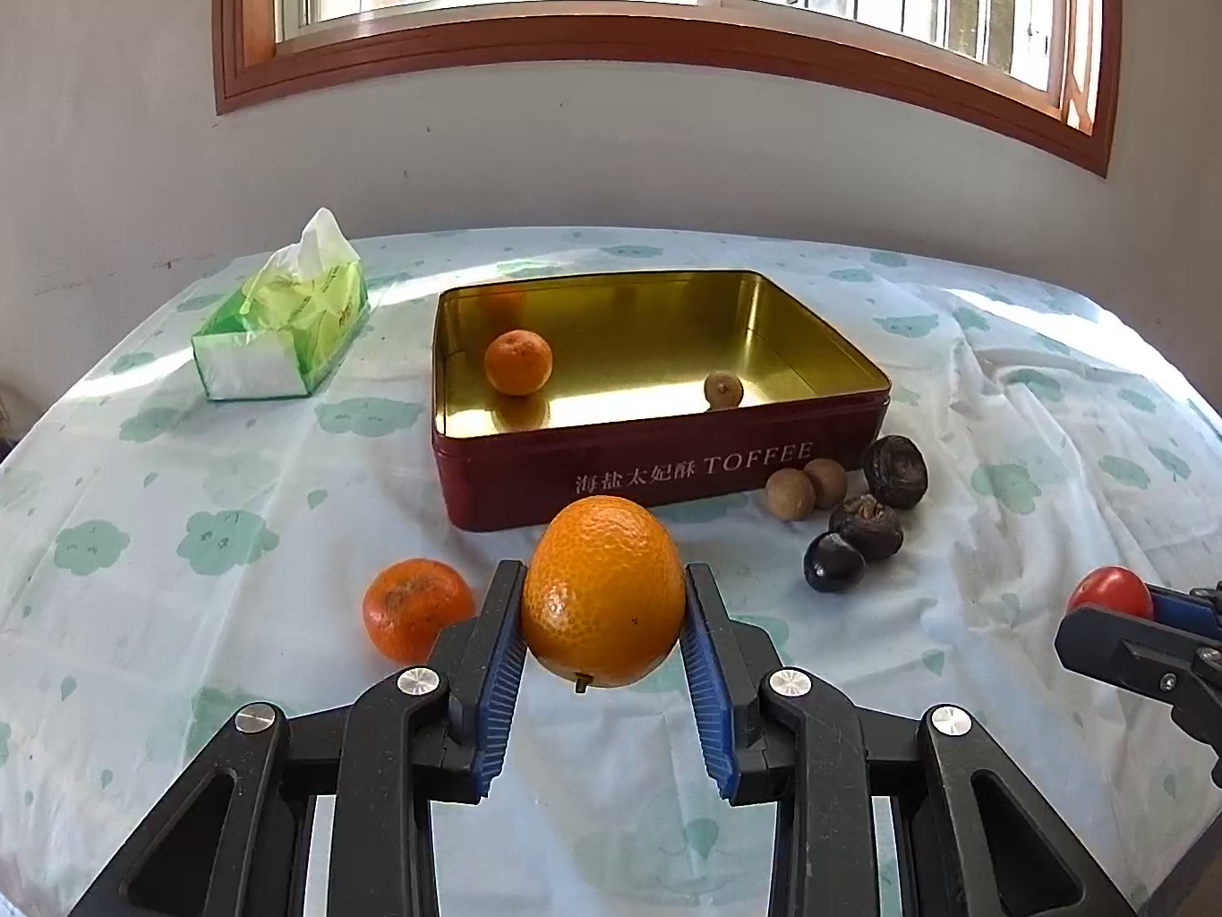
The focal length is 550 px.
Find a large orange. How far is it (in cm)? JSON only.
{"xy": [604, 603], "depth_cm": 9.7}
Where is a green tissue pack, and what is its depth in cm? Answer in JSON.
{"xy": [286, 321], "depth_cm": 31.7}
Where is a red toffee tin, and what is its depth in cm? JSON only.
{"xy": [662, 468], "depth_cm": 25.1}
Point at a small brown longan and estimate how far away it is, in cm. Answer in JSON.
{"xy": [722, 389], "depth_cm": 31.6}
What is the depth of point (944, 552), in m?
0.23
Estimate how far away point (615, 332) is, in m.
0.40
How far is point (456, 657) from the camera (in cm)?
8.7
